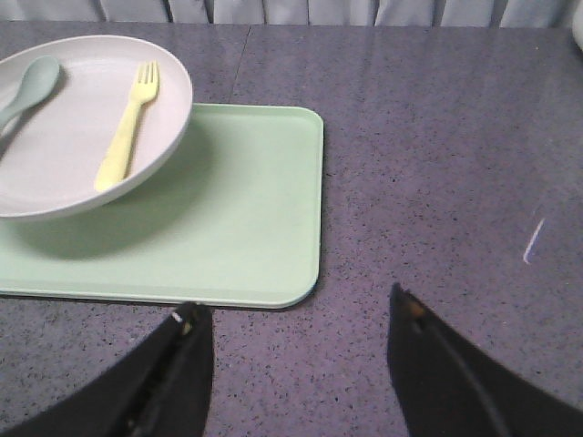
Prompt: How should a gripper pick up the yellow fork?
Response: It should close gently across the middle of the handle and lift straight up, without pressing down on the surface beneath it.

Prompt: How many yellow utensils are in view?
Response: There is one yellow utensil in view.

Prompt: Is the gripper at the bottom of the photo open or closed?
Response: The gripper is open, with a clear gap between its two dark fingers.

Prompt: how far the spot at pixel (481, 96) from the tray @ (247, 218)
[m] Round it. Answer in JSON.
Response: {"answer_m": 0.33}

